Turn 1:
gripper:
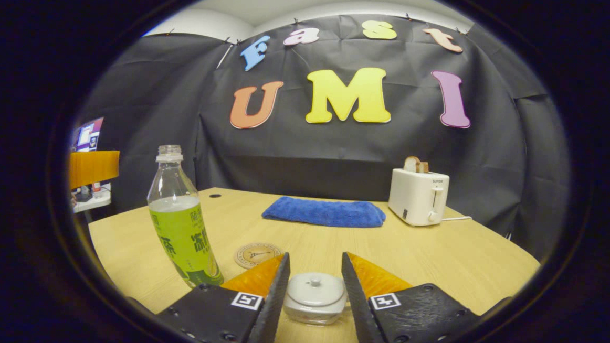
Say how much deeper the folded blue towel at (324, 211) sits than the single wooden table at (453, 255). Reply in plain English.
The range offset of the folded blue towel at (324, 211) beyond the single wooden table at (453, 255) is 12.1 inches.

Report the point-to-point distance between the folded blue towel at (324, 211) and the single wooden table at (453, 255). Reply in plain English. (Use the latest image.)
The distance of the folded blue towel at (324, 211) from the single wooden table at (453, 255) is about 15.4 inches.

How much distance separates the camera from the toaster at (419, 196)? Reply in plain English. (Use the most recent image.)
As far as I can tell, the toaster at (419, 196) is 15.2 inches from the camera.

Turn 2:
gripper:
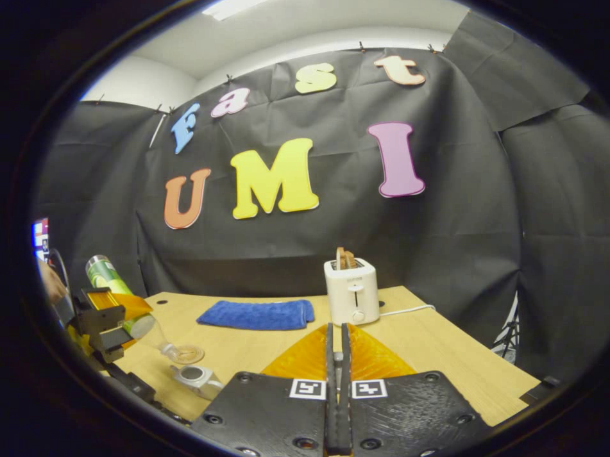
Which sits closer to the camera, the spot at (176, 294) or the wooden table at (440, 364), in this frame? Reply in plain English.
Out of the spot at (176, 294) and the wooden table at (440, 364), closest to the camera is the wooden table at (440, 364).

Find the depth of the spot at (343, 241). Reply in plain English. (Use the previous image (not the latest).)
The estimated depth of the spot at (343, 241) from the camera is 13.1 inches.

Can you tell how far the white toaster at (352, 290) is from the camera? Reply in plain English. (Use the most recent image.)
The white toaster at (352, 290) has a depth from the camera of 17.8 inches.

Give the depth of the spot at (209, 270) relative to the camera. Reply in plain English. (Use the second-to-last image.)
The spot at (209, 270) appears at a camera distance of 5.4 inches.

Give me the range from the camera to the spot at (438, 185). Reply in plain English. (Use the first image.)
The camera depth at the spot at (438, 185) is 14.2 inches.

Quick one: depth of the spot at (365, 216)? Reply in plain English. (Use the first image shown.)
The depth of the spot at (365, 216) is 18.2 inches.

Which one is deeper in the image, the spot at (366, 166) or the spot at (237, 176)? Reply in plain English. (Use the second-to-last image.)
Between the spot at (237, 176) and the spot at (366, 166), the greater distance from the camera belongs to the spot at (237, 176).

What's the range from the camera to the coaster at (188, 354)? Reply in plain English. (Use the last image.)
The distance from the camera to the coaster at (188, 354) is 13.9 inches.

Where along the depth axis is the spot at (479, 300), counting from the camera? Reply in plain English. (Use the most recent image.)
Along the camera's viewing axis, the spot at (479, 300) is 19.8 inches out.

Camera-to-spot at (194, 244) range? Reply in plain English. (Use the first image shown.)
The distance from the camera to the spot at (194, 244) is 5.0 inches.

